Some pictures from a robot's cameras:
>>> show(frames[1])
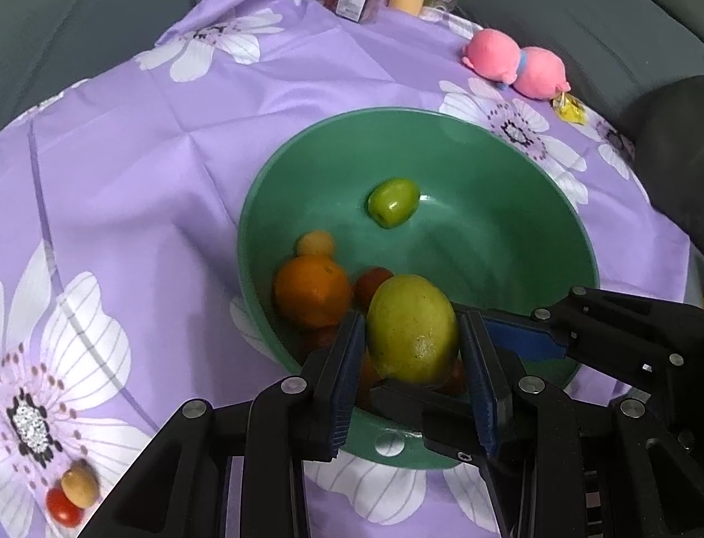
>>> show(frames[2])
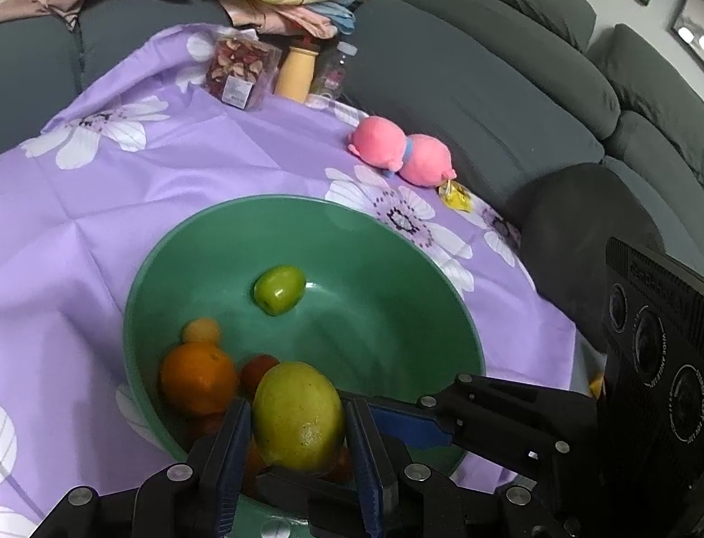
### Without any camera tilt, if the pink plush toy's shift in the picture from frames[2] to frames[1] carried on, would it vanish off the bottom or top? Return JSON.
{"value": "top"}

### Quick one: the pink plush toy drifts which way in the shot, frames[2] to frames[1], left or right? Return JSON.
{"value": "right"}

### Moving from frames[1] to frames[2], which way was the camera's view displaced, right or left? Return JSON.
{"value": "right"}

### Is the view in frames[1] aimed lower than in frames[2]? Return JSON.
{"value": "yes"}

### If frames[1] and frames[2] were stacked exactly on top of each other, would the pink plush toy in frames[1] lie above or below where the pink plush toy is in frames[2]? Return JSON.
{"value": "above"}

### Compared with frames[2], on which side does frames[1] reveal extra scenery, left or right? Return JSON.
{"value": "left"}

